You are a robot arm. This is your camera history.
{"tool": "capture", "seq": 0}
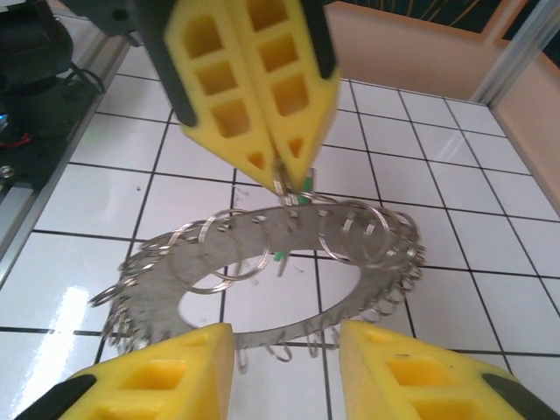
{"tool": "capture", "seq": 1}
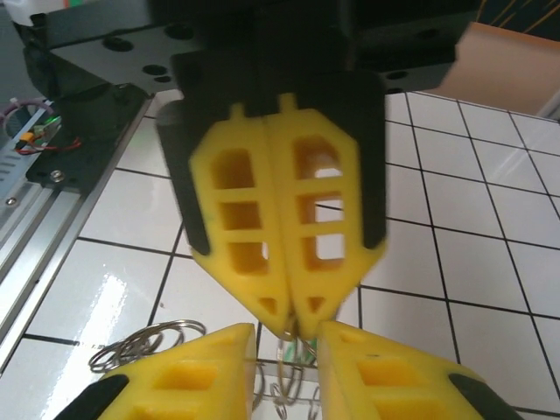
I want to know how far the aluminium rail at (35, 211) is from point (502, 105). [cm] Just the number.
80.0
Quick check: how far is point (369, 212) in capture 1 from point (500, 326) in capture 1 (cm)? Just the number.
38.1
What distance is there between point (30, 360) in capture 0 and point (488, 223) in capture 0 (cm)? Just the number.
55.3
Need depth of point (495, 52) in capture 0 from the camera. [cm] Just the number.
68.7
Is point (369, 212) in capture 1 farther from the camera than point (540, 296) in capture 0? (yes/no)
no
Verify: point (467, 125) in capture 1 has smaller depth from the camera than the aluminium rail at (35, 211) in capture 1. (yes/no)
no
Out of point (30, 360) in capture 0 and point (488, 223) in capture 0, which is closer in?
point (30, 360) in capture 0
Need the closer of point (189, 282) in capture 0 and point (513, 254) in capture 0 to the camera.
point (189, 282) in capture 0
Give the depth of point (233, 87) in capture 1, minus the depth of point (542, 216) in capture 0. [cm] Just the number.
-44.4
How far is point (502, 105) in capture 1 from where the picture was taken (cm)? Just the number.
68.1
